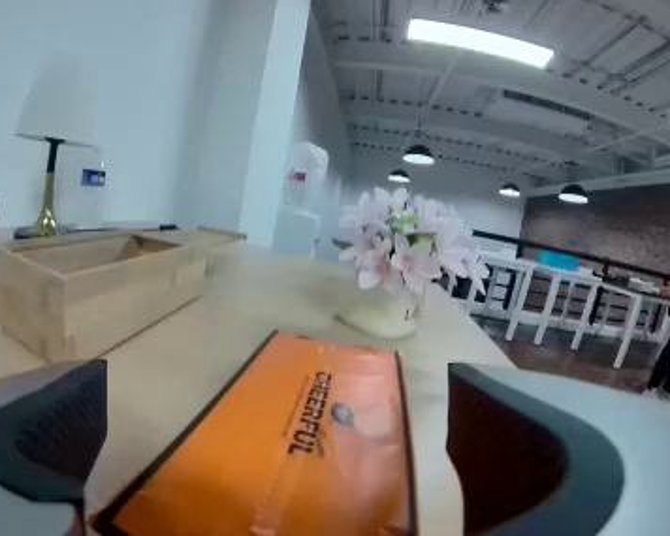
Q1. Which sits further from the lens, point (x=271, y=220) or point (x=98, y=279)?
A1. point (x=271, y=220)

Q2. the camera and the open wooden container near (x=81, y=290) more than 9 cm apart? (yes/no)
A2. yes

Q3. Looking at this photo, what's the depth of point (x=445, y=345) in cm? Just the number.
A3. 38.6

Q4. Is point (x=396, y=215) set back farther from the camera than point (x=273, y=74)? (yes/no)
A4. no

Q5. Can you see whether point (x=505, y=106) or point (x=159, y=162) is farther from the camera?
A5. point (x=505, y=106)

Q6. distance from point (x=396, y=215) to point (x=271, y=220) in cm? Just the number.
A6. 127.9

